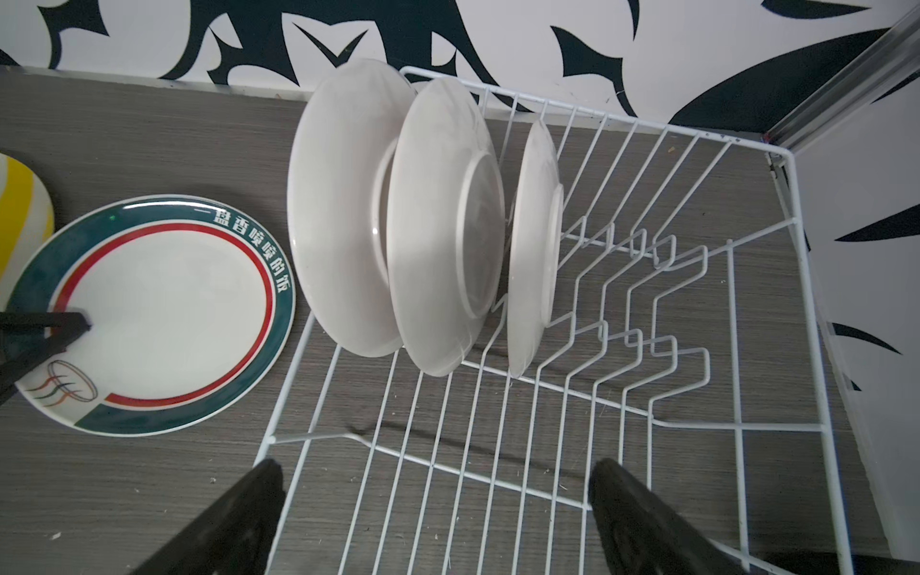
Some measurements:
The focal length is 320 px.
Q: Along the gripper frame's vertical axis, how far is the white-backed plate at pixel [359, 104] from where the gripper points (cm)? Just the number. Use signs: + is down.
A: -9.5
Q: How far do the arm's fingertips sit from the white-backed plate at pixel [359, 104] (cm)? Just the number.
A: 18.7
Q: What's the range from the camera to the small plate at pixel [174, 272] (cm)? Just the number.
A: 32.6
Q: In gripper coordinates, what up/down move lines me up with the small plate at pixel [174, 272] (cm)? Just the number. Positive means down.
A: 4.2
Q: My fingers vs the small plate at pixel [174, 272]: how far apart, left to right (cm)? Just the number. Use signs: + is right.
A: -27.9
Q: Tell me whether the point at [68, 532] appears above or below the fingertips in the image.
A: below
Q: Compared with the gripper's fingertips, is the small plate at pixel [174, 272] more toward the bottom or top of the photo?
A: top
